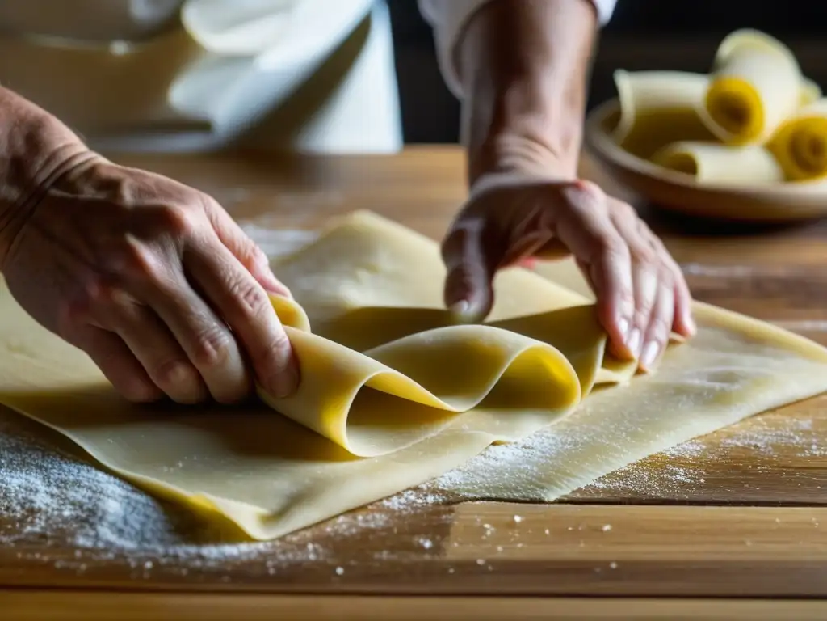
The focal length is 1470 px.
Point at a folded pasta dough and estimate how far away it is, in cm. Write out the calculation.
Position in the image: (721, 163)
Edge pixels: (653, 157), (782, 171)
Span in pixels = √((782 − 653)² + (171 − 157)²) = 130 px
Physical span ≈ 8.5 cm
Depth = focal length × physical span / span in pixels = 1470 × 8.5 / 130 = 96.1 cm
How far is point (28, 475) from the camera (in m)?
0.685
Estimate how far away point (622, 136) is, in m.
1.033
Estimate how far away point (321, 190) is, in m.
1.028
